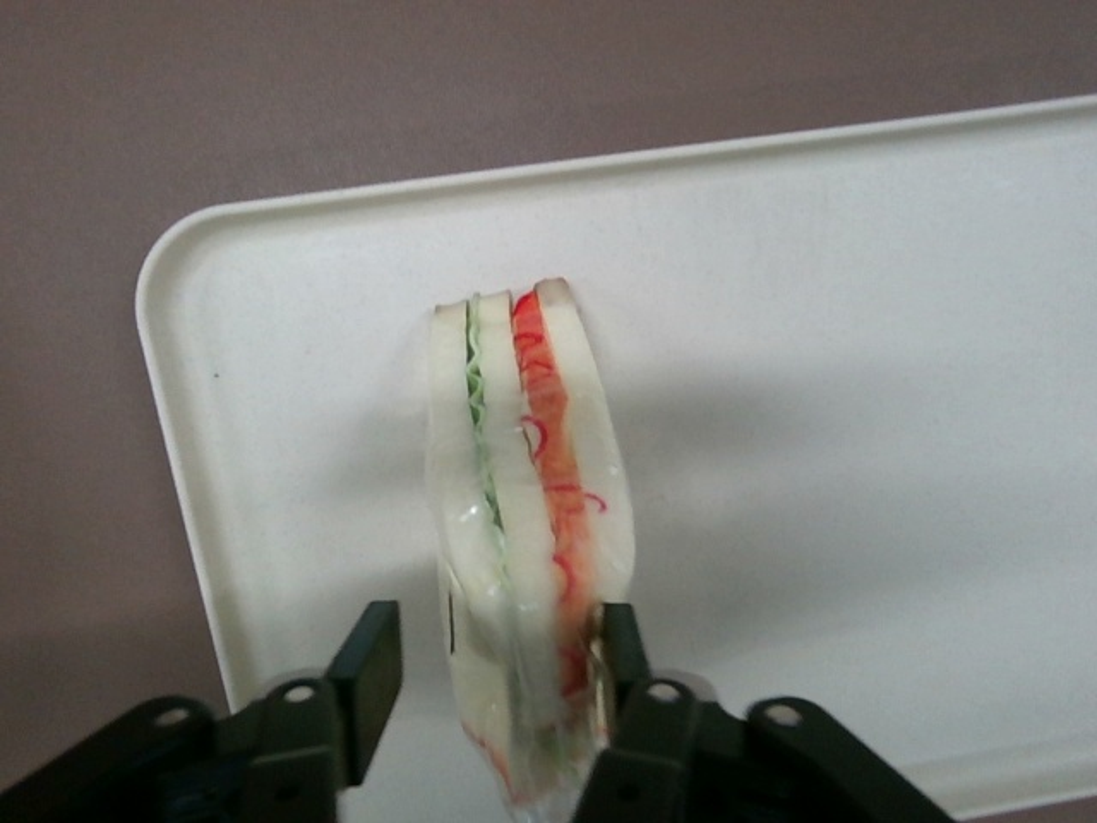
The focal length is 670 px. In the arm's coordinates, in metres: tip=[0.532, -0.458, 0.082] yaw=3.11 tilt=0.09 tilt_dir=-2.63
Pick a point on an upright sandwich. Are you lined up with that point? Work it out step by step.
Upright sandwich: pixel (523, 549)
Spot straight below the gripper: (503, 633)
Gap right in the picture ≈ 0.005 m
Gap up in the picture ≈ 0.025 m
Picture right, in the arm's axes = (cos(yaw), sin(yaw)) = (cos(3.11), sin(3.11)) = (-1.000, 0.032)
Picture up, in the arm's axes = (-sin(yaw), cos(yaw)) = (-0.032, -1.000)
Move = gap right × picture right + gap up × picture up = 0.005 × (-1.000, 0.032) + 0.025 × (-0.032, -1.000) = (-0.006, -0.025) m
Target = tip + move = (0.532, -0.458) + (-0.006, -0.025) = (0.526, -0.483) m
Length of the move = √((-0.006)² + (-0.025)²) = 0.026 m
Lined up (within 0.02 m)? 0.026 ≥ 0.02, so no
